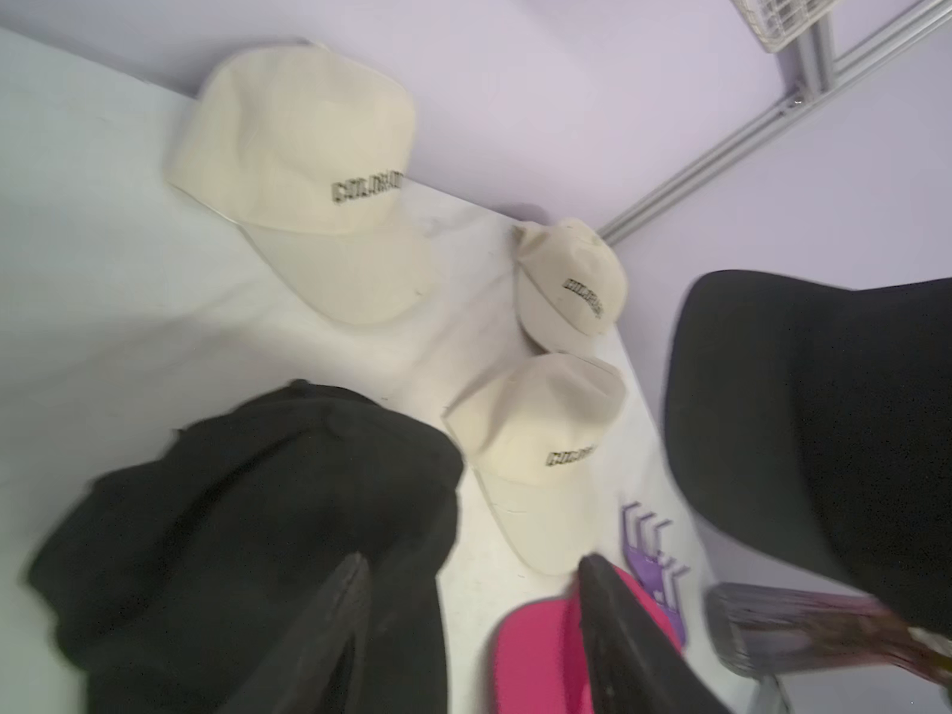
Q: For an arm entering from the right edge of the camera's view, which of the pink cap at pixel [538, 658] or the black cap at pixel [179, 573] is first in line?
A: the pink cap
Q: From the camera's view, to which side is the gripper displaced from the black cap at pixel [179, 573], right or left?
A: right
